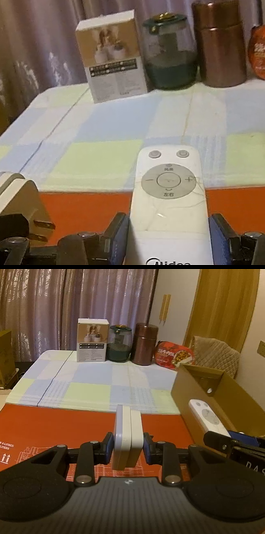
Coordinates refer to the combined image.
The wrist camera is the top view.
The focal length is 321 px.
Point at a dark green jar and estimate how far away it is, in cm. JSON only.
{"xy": [169, 54], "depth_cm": 69.5}
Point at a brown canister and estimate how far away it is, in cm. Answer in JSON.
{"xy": [218, 41], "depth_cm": 65.9}
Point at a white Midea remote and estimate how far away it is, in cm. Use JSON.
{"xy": [169, 216], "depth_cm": 14.3}
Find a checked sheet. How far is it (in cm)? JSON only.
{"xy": [127, 122], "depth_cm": 63.9}
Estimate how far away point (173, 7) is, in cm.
148.0
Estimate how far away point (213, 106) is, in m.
0.639
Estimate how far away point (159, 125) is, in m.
0.605
